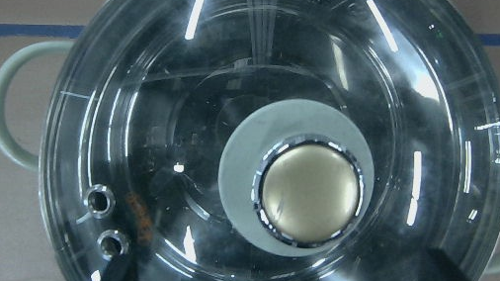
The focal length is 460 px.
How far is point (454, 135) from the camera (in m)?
0.234
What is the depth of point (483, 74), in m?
0.227
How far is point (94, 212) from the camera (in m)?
0.231
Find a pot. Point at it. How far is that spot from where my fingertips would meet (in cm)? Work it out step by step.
Where the fingertips would meet: pixel (274, 261), depth: about 16.0 cm
Pot: pixel (277, 123), depth: about 18.2 cm
Ahead = object depth - fingertip depth = 18.2 - 16.0 = 2.2 cm
Right of the fingertips: about 0.3 cm
Down from the fingertips: about -4.7 cm
Total distance = sqrt(ahead^2 + right^2 + down^2) = sqrt(2.2^2 + 0.3^2 + (-4.7)^2) = 5.2 cm
